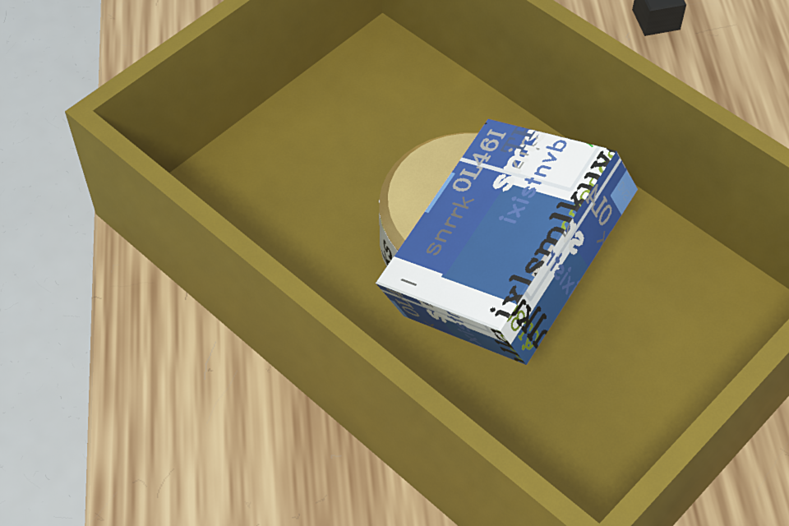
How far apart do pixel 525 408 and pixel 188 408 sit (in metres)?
0.147

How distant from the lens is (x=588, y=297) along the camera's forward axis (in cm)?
62.3

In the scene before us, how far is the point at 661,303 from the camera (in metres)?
0.621

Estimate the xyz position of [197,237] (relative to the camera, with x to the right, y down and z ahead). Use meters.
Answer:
(-0.083, -0.011, 0.571)

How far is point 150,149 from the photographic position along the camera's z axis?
0.642 m

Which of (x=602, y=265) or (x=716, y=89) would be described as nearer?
(x=602, y=265)

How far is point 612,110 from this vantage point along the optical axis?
2.090 feet

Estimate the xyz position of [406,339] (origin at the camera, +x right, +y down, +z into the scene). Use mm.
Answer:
(5, 35, 610)

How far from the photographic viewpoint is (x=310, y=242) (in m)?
0.641

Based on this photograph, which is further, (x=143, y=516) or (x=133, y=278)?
(x=133, y=278)

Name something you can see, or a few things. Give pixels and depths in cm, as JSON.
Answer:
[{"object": "cube", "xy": [659, 15], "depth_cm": 71.0}]

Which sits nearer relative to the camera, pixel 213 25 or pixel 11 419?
pixel 213 25

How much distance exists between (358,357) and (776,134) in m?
0.279

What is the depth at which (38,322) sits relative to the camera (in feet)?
4.639

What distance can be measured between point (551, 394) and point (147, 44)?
0.961 ft

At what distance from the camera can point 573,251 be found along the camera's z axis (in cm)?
54.1

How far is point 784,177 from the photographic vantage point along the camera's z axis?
1.904ft

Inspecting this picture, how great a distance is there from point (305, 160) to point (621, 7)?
20.0 centimetres
